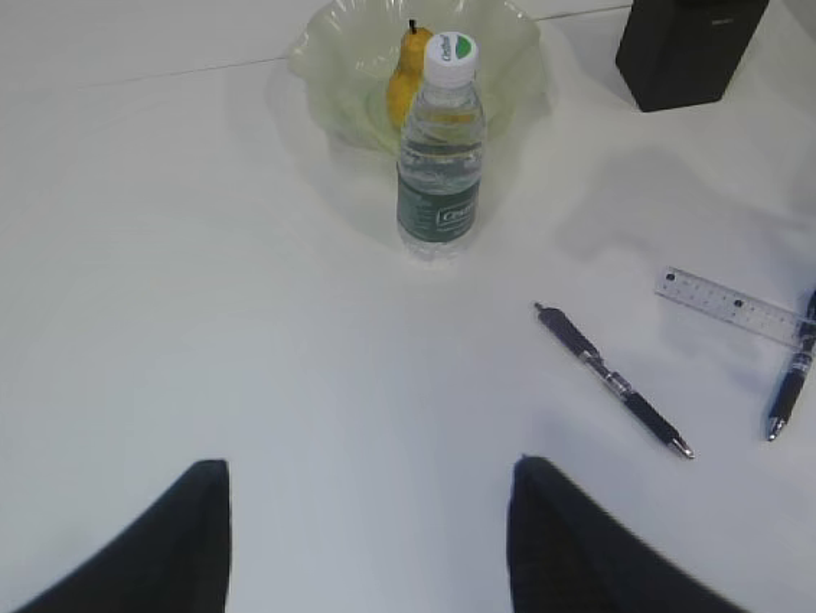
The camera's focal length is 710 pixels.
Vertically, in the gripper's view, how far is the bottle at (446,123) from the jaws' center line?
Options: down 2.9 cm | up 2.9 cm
up 2.9 cm
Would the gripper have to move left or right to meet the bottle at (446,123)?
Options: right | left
right
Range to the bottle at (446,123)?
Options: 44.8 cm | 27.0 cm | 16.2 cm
44.8 cm
